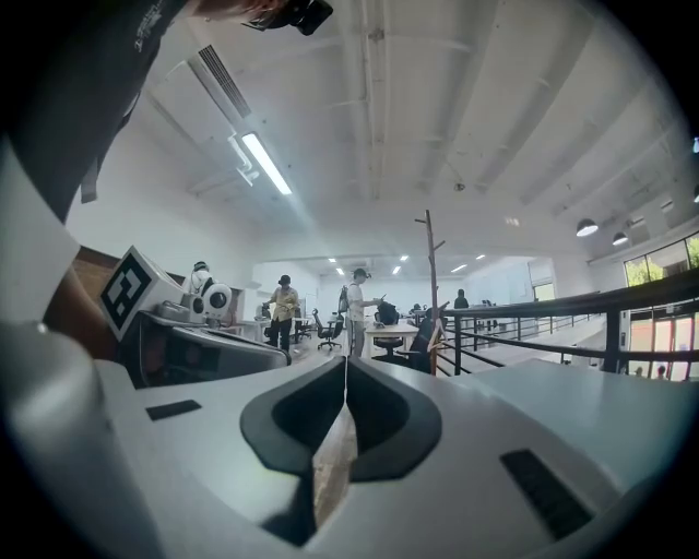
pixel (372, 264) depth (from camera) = 17 ft
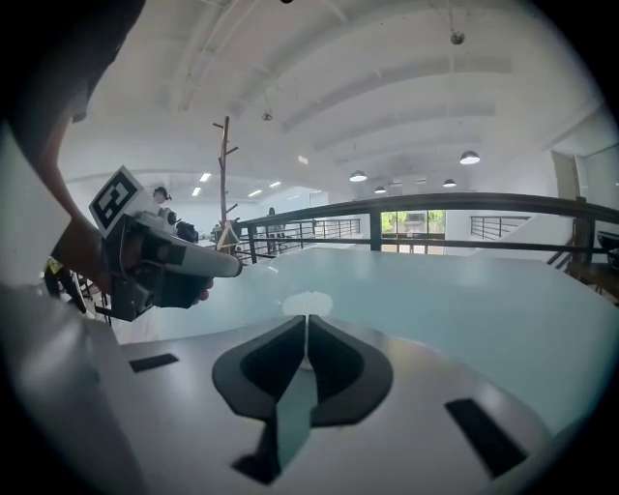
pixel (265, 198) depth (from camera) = 17 ft
